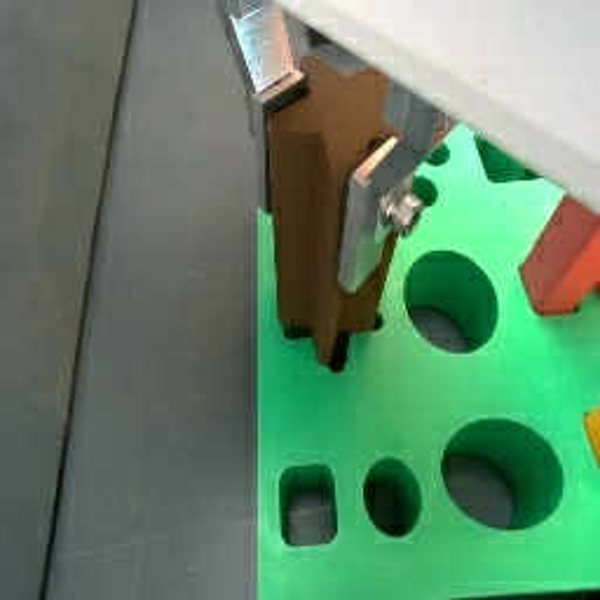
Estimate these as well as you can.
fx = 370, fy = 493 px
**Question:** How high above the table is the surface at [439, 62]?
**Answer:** 193 mm

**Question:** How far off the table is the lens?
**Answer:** 236 mm

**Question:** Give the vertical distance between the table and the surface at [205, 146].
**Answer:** 0 mm

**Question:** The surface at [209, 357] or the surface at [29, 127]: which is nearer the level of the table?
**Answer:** the surface at [209, 357]

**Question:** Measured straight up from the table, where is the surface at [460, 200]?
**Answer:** 55 mm

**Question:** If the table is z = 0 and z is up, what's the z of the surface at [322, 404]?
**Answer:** 55 mm

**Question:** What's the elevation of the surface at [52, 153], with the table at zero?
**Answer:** 38 mm

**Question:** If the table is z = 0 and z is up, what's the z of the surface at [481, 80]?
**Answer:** 193 mm

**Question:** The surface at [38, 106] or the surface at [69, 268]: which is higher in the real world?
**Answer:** the surface at [38, 106]

